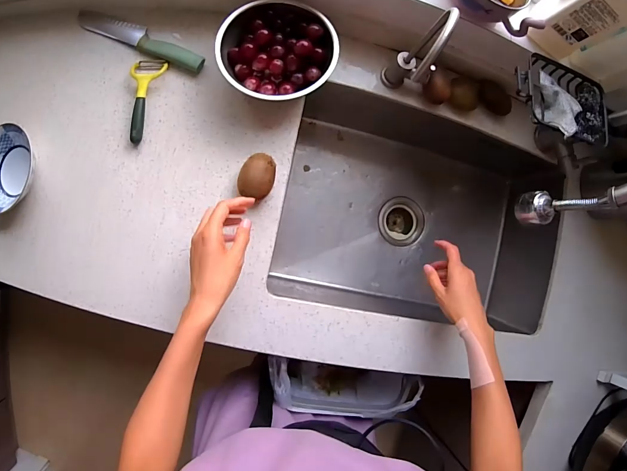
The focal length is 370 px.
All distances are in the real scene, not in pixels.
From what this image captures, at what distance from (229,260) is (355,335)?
0.265m

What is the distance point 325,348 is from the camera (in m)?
0.569

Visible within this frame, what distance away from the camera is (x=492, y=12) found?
39.2cm

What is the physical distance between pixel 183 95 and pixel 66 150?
22.2 centimetres

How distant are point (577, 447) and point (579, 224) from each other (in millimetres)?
572

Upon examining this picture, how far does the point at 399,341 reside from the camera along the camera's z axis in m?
0.584

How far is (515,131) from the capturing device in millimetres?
603

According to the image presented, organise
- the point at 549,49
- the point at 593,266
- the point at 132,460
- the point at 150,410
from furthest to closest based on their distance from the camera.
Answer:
the point at 593,266
the point at 549,49
the point at 150,410
the point at 132,460

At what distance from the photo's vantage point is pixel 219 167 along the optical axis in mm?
535

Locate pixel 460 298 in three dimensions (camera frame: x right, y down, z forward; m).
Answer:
(0.208, 0.087, 0.483)

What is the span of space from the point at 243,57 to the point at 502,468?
0.660 metres

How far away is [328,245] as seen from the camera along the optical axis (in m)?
0.788

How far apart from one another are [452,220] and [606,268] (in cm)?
41.2

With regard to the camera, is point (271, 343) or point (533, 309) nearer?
point (271, 343)

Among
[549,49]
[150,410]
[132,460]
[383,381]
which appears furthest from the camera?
[383,381]

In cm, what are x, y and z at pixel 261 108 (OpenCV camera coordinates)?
(-8.0, -19.7, 53.9)

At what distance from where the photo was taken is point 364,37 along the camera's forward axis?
1.794 feet

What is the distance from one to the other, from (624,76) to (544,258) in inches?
16.53

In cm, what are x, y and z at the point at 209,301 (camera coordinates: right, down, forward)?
(-11.5, 7.3, 39.3)

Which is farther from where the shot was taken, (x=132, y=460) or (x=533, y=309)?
(x=533, y=309)

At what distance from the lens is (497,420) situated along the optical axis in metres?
0.379

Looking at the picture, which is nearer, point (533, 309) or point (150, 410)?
point (150, 410)

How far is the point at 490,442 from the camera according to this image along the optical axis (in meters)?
0.362
